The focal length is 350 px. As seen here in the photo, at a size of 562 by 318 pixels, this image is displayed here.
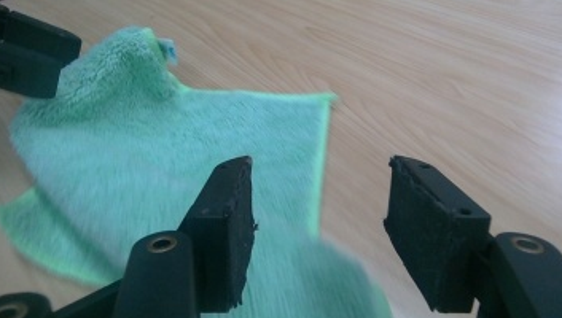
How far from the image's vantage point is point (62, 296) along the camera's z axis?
179 millimetres

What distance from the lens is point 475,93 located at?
10.06 inches

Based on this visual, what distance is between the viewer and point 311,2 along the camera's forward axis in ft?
1.189

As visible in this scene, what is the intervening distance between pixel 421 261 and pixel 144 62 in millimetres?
227

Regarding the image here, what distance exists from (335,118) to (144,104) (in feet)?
0.461

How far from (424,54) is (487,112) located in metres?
0.078

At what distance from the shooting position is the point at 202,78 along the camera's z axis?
0.290 metres

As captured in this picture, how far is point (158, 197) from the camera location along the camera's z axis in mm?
211

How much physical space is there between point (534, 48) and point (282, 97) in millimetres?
220

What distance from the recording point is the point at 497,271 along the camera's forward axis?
6.1cm

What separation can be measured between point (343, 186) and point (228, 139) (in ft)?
0.284

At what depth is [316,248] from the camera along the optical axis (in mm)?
185

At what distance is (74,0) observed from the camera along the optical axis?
404mm

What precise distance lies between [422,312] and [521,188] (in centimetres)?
10.2

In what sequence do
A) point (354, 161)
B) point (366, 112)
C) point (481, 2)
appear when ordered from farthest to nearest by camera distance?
1. point (481, 2)
2. point (366, 112)
3. point (354, 161)

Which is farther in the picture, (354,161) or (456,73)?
(456,73)

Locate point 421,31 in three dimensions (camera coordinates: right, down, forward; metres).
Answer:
(0.129, -0.118, 0.314)

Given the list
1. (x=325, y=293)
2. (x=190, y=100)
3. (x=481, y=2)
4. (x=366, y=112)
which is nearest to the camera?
(x=325, y=293)

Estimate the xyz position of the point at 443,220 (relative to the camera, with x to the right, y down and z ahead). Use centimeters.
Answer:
(3.4, 1.3, 7.1)

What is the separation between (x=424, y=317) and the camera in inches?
6.25

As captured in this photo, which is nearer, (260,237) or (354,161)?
(260,237)

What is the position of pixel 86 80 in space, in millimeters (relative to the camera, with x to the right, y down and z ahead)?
(-129, -52, 235)

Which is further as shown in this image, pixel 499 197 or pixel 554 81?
pixel 554 81
